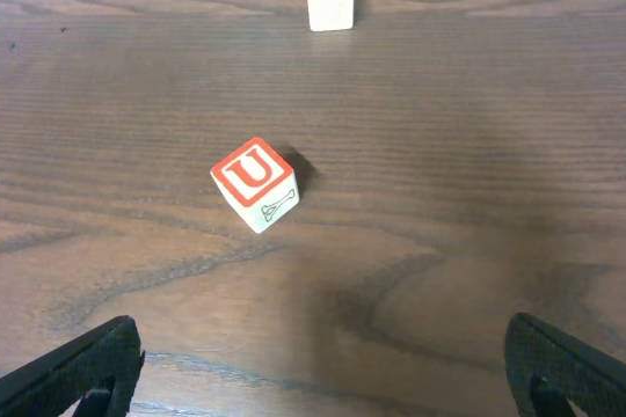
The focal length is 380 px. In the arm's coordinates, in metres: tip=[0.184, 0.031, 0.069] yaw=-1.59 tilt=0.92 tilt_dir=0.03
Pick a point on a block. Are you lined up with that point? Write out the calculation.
Block: at (254, 175)
Spot straight below the gripper: (329, 371)
Offset right in the image ≈ -0.034 m
Offset up in the image ≈ 0.082 m
Image right, in the arm's axes = (cos(yaw), sin(yaw)) = (cos(-1.59), sin(-1.59)) = (-0.019, -1.000)
Image up, in the arm's axes = (-sin(yaw), cos(yaw)) = (1.000, -0.019)
Move = offset right × image right + offset up × image up = -0.034 × (-0.019, -1.000) + 0.082 × (1.000, -0.019) = (0.083, 0.032) m
Target = tip + move = (0.184, 0.031) + (0.083, 0.032) = (0.267, 0.063) m
Length of the move = √(0.083² + 0.032²) = 0.089 m
Lined up (within 0.02 m)? 0.089 ≥ 0.02, so no
